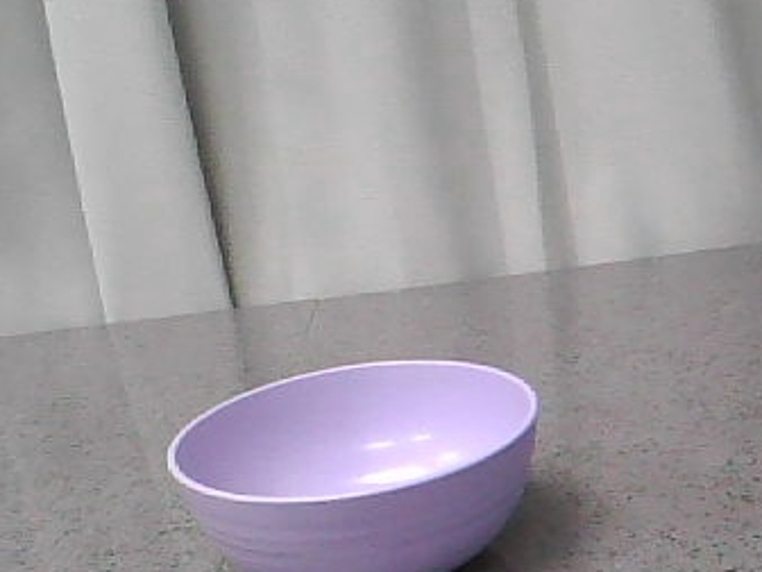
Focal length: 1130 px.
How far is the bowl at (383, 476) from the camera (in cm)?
37.7
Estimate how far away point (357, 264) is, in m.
0.850
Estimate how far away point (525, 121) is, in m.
0.819
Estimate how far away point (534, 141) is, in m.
0.824
